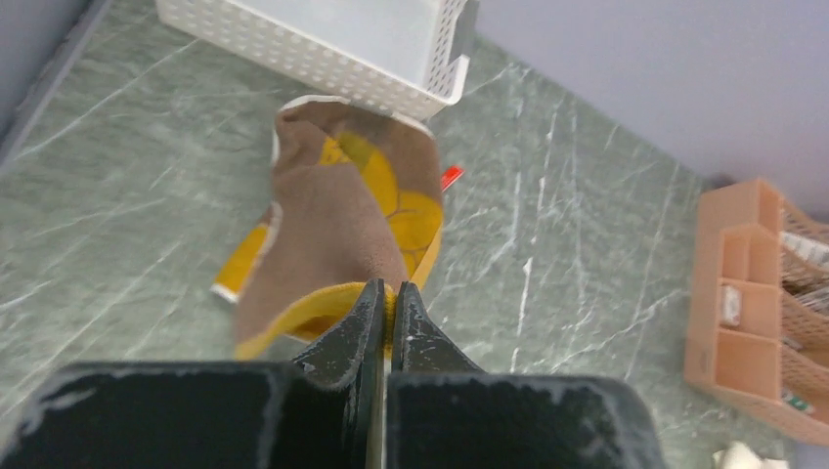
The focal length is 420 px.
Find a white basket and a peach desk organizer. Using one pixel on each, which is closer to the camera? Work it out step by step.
White basket: at (375, 51), depth ≈ 48.0 cm
Peach desk organizer: at (744, 365), depth ≈ 60.0 cm
Comparison: 48.0 < 60.0
Answer: white basket
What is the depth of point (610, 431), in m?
0.031
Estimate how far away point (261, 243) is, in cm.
37.5
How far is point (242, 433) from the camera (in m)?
0.031
